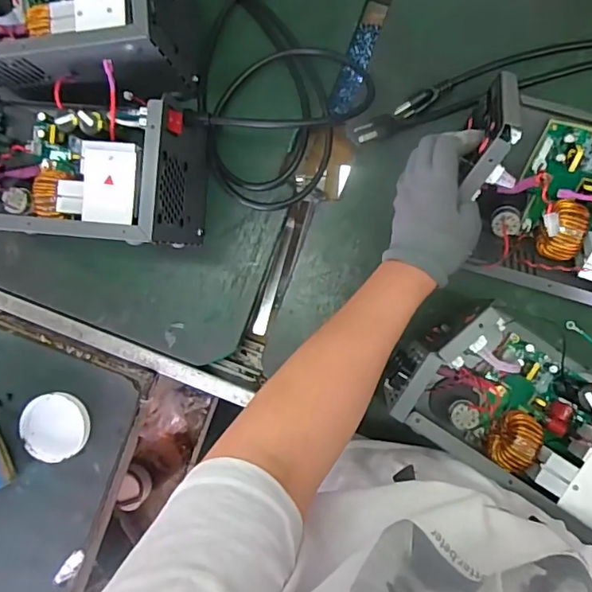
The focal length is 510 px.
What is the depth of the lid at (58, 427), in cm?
66.3
